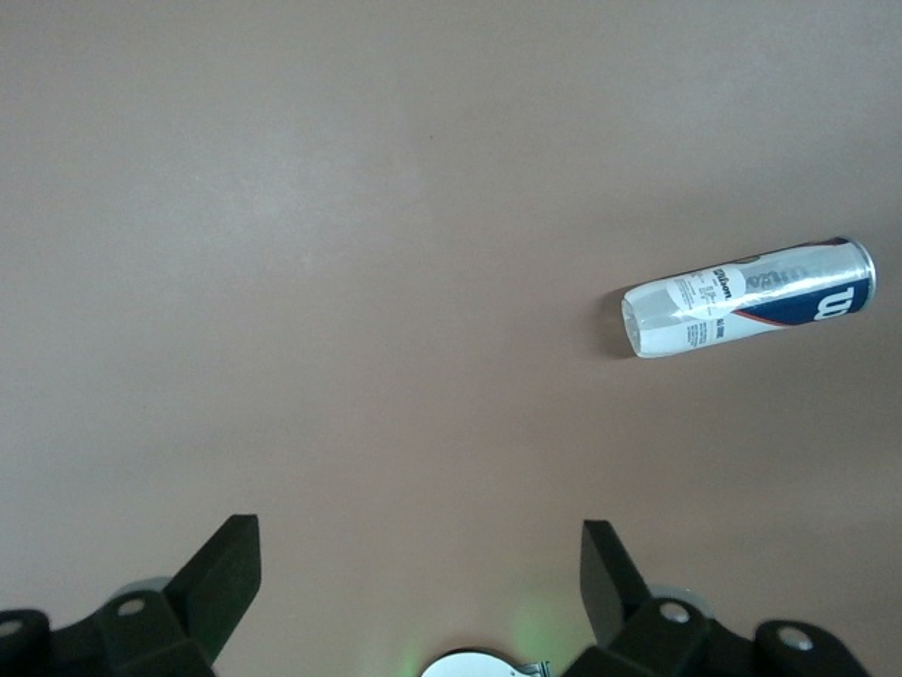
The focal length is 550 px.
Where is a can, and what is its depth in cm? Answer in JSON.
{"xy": [815, 281], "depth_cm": 49.2}
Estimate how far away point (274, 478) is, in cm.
64.8
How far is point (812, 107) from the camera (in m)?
0.519
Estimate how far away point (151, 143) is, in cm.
55.3
